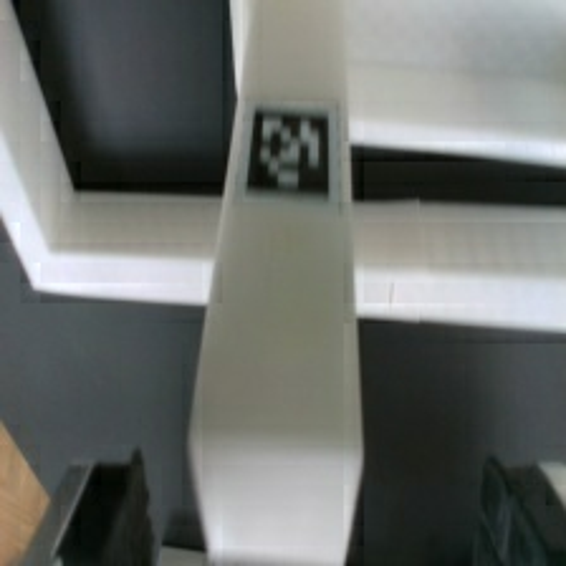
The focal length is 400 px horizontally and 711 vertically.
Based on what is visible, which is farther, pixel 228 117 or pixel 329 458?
pixel 228 117

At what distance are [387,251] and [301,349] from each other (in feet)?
0.437

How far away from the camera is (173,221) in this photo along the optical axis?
0.226 m

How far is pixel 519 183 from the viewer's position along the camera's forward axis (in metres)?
0.205

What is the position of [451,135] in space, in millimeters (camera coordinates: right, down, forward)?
(68, -34, 167)

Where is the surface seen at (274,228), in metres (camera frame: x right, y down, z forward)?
(-0.003, -0.007, 0.094)

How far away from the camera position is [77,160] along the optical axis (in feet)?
0.765

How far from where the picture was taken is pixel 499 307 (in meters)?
0.200

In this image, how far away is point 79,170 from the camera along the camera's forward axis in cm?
23.6

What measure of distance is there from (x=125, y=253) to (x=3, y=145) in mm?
62

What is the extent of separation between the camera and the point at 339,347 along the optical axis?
8.0 cm

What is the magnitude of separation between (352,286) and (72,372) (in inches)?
12.23

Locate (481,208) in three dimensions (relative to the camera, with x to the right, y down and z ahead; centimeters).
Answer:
(10.3, -2.1, 21.2)

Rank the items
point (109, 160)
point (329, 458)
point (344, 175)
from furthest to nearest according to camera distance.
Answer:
1. point (109, 160)
2. point (344, 175)
3. point (329, 458)

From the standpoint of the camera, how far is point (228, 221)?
0.095 m

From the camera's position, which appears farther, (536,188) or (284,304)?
(536,188)

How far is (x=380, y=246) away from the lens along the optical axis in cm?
20.5

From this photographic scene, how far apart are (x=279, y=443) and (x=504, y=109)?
14.8 cm

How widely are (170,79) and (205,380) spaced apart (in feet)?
0.491

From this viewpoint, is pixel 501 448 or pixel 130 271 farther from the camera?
pixel 501 448

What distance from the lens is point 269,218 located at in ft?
0.313

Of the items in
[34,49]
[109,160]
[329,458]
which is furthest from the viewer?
[109,160]

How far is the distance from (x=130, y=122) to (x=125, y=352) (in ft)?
0.419
